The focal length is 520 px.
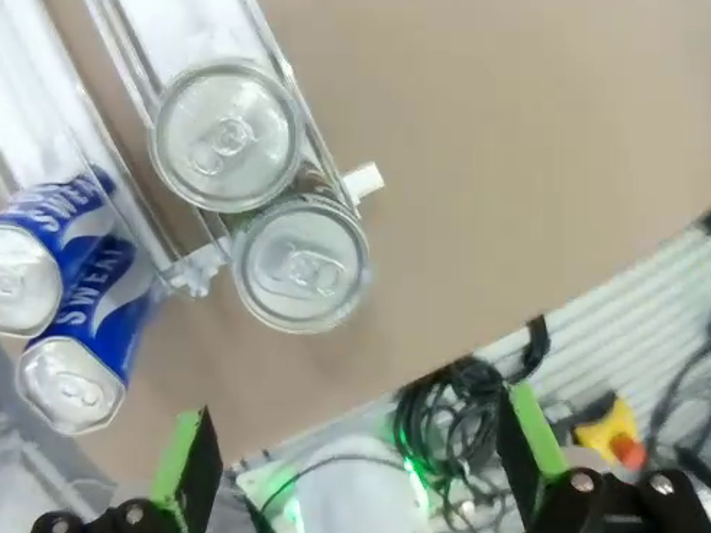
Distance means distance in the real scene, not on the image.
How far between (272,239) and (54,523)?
130 mm

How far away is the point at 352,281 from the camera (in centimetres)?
20.6

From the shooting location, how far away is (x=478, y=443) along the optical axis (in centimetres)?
59.1

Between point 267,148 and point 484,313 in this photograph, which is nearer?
point 267,148

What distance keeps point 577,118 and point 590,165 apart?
4.1 centimetres

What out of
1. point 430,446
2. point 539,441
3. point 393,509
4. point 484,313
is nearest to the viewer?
point 539,441

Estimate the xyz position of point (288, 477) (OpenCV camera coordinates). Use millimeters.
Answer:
(-78, 248, 580)

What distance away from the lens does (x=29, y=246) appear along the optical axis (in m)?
0.182

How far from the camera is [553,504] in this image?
0.292 ft

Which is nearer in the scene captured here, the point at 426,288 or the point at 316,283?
the point at 316,283

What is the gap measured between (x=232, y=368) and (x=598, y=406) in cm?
52.5

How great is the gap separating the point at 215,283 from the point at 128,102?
5.32 inches

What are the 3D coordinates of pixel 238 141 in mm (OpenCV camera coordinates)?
(-41, -44, 177)

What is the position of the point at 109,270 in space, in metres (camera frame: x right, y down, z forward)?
(-0.133, 0.002, 0.261)

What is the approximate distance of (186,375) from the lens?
371mm

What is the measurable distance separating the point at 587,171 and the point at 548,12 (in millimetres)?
127

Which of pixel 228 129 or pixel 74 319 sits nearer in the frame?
pixel 228 129

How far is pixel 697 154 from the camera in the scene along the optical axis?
1.306 feet

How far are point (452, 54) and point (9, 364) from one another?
148.0cm

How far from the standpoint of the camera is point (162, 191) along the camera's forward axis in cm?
31.9

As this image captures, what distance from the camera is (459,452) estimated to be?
1.941ft

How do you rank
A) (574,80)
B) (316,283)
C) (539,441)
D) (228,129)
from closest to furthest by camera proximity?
(539,441) → (228,129) → (316,283) → (574,80)

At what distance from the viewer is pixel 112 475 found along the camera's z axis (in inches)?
15.35
